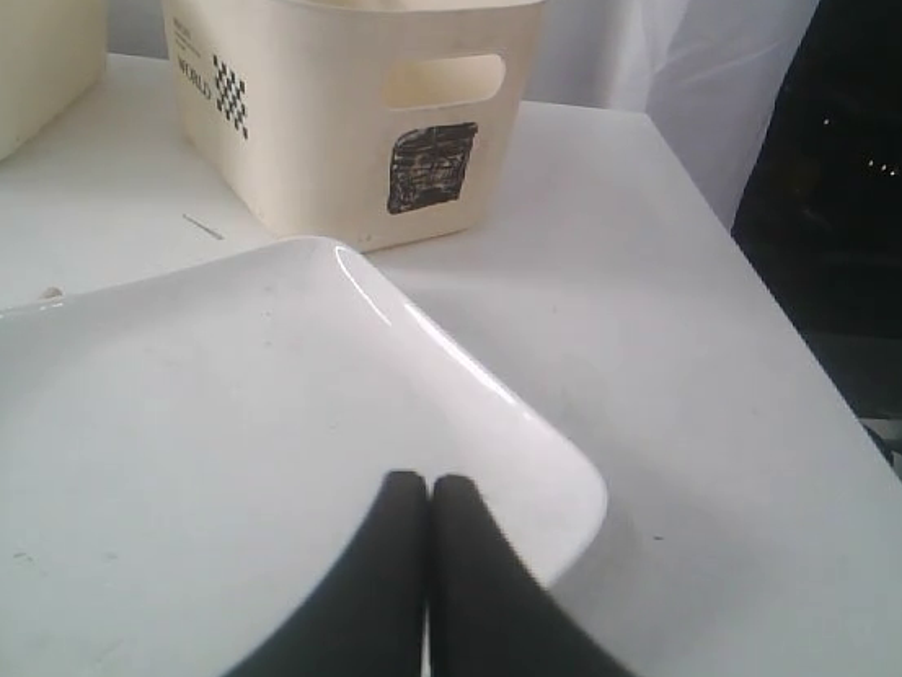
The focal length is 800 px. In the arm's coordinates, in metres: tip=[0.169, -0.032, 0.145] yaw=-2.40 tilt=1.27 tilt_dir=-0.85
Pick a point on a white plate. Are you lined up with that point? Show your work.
White plate: at (145, 460)
Where the gripper would land if lowered straight down: below the picture
Error right in the picture ≈ -0.105 m
Error up in the picture ≈ 0.155 m
Picture right, in the arm's axes = (cos(yaw), sin(yaw)) = (cos(-2.40), sin(-2.40)) = (-0.737, -0.675)
Picture up, in the arm's axes = (-sin(yaw), cos(yaw)) = (0.675, -0.737)
Move = error right * picture right + error up * picture up = -0.105 * (-0.737, -0.675) + 0.155 * (0.675, -0.737) = (0.182, -0.043) m
New position = tip + move = (0.169, -0.032) + (0.182, -0.043) = (0.351, -0.075) m
Length of the move = sqrt(0.182^2 + (-0.043)^2) = 0.187 m
Lined up (within 0.02 m)? 0.187 >= 0.02, so no
